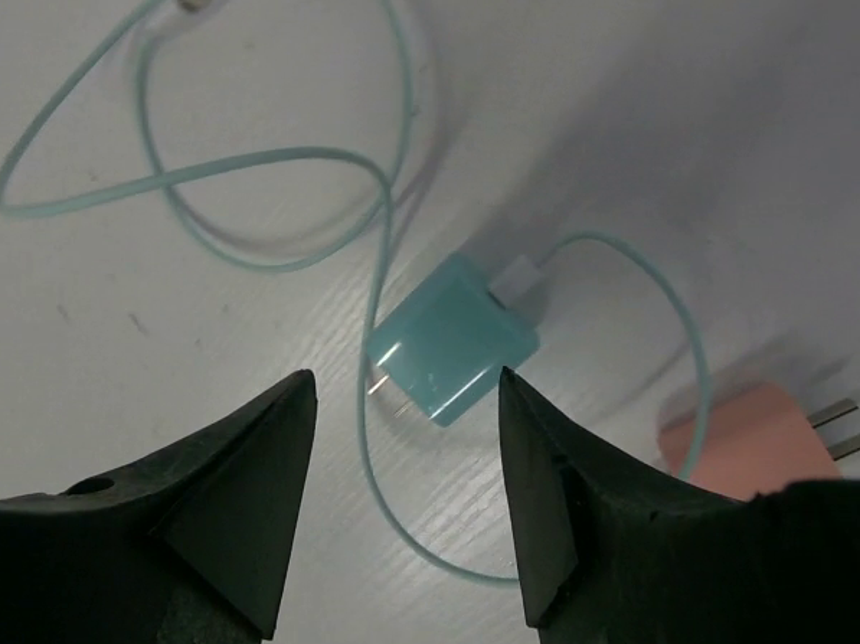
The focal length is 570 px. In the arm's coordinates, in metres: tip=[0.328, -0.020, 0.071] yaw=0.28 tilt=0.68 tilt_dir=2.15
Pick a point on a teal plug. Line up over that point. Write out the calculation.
Teal plug: at (454, 337)
Going straight down, the gripper lands at: (435, 350)
Offset right in the image ≈ 0.006 m
Offset up in the image ≈ 0.006 m
Image right, in the arm's axes = (cos(yaw), sin(yaw)) = (cos(0.28), sin(0.28)) = (0.961, 0.276)
Image up, in the arm's axes = (-sin(yaw), cos(yaw)) = (-0.276, 0.961)
Move = offset right · image right + offset up · image up = 0.006 · (0.961, 0.276) + 0.006 · (-0.276, 0.961) = (0.004, 0.007) m
New position = tip + move = (0.328, -0.020) + (0.004, 0.007) = (0.332, -0.013) m
Distance to move = √(0.004² + 0.007²) = 0.008 m
Lined up before the move (within 0.02 m)? 0.008 < 0.02, so yes
